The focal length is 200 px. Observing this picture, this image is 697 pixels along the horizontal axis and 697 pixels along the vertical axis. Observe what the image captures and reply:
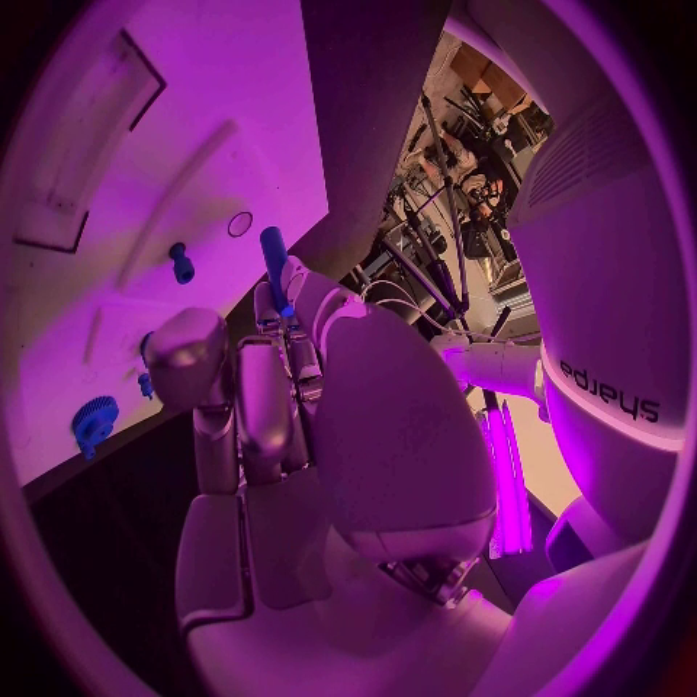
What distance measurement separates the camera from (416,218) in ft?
2.019

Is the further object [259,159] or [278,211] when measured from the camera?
[278,211]

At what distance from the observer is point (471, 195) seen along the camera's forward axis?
1.821 m

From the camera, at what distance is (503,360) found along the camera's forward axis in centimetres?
35.5

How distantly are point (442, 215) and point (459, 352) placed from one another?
9.031 feet

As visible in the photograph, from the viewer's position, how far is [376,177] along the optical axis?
241 millimetres

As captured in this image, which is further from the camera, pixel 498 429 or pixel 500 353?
pixel 498 429

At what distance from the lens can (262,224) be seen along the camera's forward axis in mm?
156

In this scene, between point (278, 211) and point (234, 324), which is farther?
point (234, 324)

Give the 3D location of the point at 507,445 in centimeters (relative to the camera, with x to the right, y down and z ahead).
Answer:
(51.8, 24.8, 45.4)

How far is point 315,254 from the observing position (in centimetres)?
32.6

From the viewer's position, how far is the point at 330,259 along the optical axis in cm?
39.7

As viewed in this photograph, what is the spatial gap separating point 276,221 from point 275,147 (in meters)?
0.071

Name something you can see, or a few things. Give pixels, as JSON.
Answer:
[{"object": "blue peg", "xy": [273, 259]}]

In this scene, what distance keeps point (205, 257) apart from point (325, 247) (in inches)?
9.18

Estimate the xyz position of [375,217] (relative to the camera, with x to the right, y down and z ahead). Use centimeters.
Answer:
(6.8, -22.2, 37.6)

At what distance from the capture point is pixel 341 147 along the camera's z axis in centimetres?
14.8

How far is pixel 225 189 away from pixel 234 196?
0.010m
